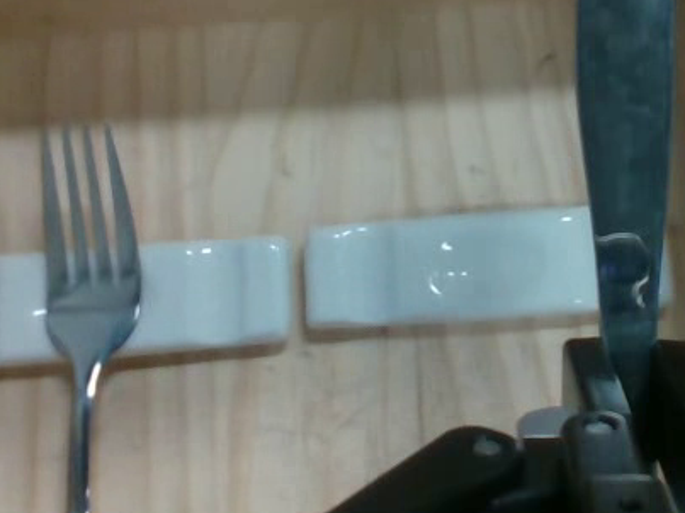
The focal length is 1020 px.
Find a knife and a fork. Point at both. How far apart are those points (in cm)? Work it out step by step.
Knife: pixel (624, 94), depth ~ 16.9 cm
Fork: pixel (85, 316), depth ~ 31.0 cm
Difference across the image ~ 14.8 cm
Depth difference = 31.0 - 16.9 = 14.1 cm
Straight-line distance = sqrt(difference across the image**2 + depth difference**2) = sqrt(14.8**2 + 14.1**2) = 20.4 cm
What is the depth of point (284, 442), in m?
0.312
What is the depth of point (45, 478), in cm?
30.9
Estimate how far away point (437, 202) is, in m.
0.333
